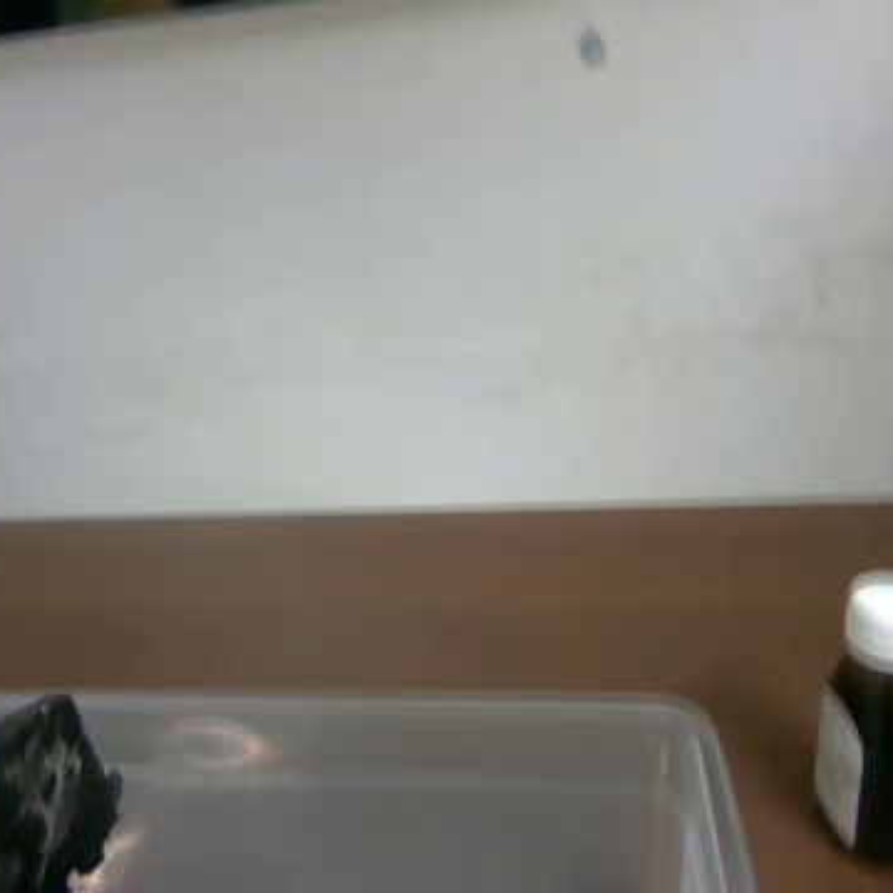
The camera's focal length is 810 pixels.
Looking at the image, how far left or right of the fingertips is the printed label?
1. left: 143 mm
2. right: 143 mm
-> 2
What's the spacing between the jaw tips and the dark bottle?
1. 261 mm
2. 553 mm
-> 1
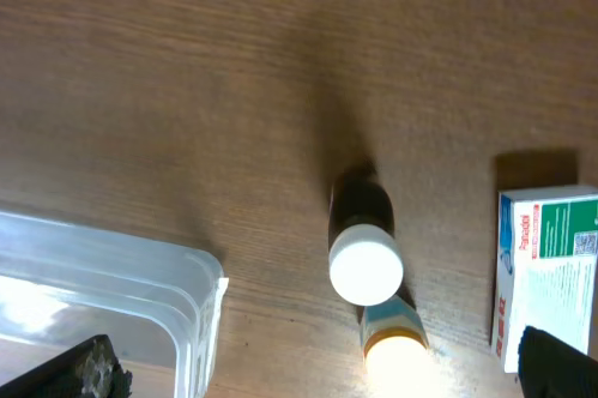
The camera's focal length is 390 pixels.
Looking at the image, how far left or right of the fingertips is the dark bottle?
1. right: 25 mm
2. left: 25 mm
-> 1
